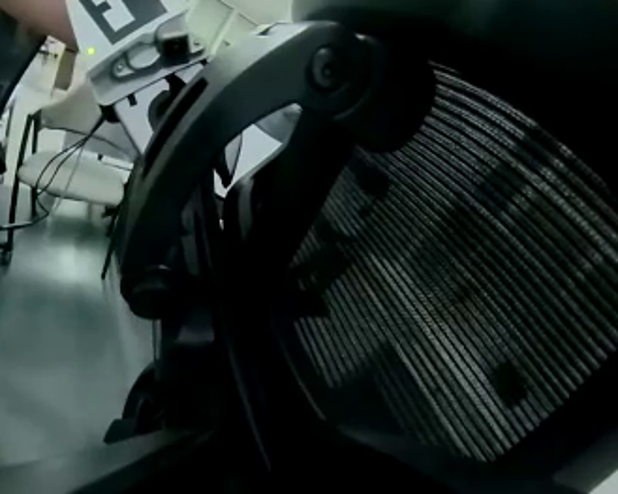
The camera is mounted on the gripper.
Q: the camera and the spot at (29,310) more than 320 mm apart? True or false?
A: true
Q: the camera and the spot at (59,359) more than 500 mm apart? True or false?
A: true
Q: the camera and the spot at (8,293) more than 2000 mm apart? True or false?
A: false
